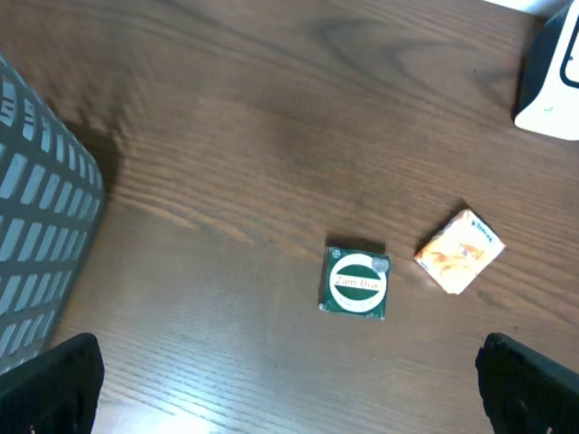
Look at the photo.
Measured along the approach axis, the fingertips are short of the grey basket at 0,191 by 12.1 centimeters.
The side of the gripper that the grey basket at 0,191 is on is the left.
